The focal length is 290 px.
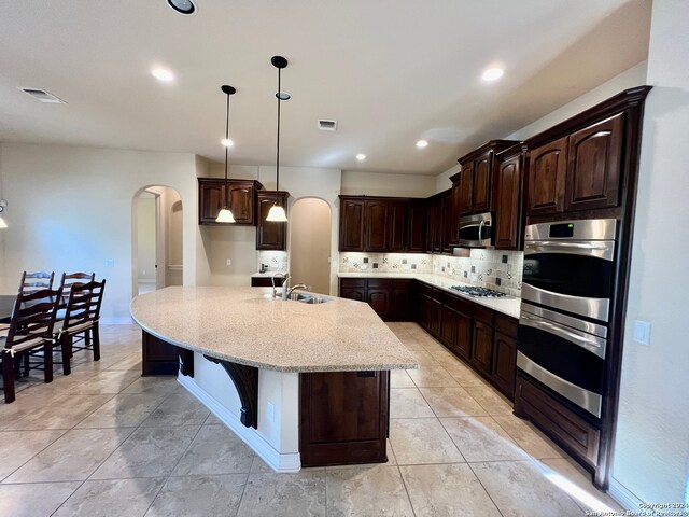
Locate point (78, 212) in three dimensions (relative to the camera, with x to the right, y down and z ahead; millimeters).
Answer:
(-4377, -752, 4719)

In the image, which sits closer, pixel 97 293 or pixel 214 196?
pixel 97 293

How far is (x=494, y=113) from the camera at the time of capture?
3.11m

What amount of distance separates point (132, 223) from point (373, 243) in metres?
4.20

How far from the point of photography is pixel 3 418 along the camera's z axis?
2.33m

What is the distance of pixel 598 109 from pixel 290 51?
2123 millimetres

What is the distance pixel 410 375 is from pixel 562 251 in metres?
2.06

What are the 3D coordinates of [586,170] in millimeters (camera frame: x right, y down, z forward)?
(1608, -584, 1911)

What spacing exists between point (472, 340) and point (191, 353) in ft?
9.91

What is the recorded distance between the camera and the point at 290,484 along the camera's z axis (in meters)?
1.77

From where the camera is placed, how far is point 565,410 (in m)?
2.01

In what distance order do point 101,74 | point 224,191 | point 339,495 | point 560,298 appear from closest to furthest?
point 339,495, point 560,298, point 101,74, point 224,191

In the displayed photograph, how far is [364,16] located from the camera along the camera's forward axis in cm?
180

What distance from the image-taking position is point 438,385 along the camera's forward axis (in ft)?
10.2

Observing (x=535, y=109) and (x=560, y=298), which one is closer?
(x=560, y=298)

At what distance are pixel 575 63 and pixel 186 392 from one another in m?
4.37

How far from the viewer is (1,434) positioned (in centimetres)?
214

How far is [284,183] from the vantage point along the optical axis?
5496 millimetres

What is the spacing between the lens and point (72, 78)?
2604 mm

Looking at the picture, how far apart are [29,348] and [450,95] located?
464 cm

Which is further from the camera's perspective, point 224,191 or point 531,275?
point 224,191

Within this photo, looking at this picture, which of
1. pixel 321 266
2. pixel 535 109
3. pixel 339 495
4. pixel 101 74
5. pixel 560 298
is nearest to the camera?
pixel 339 495

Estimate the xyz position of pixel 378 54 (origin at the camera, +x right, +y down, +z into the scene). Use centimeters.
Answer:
(26, -154, 216)
